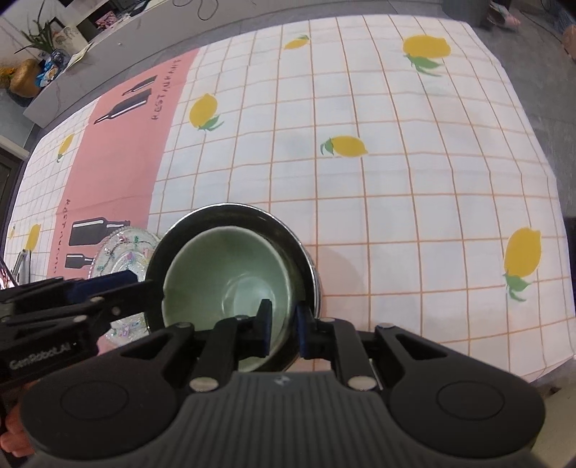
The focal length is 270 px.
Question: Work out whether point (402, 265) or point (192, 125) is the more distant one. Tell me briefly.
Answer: Point (192, 125).

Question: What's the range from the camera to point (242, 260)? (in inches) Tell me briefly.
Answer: 6.8 inches.

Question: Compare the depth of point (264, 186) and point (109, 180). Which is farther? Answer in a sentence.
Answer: Point (109, 180) is deeper.

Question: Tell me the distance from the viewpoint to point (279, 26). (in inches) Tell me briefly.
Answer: 14.9 inches from the camera.

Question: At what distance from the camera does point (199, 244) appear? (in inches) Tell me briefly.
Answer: Around 6.6 inches.

